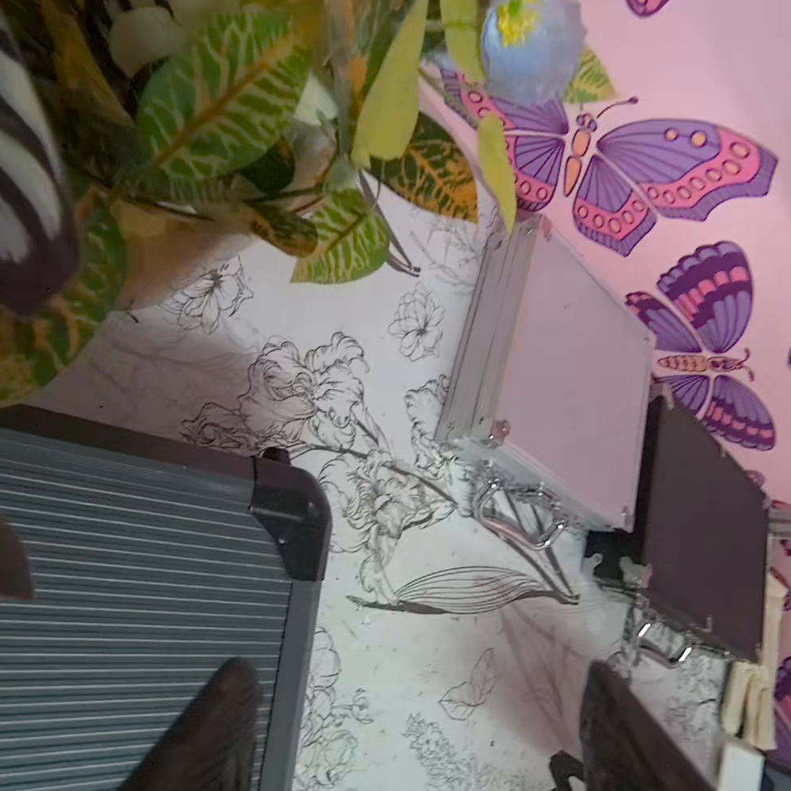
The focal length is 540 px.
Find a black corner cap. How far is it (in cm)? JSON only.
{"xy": [288, 503], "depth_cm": 25.6}
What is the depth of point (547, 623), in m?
0.503
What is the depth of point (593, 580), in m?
0.554
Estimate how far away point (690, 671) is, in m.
0.655
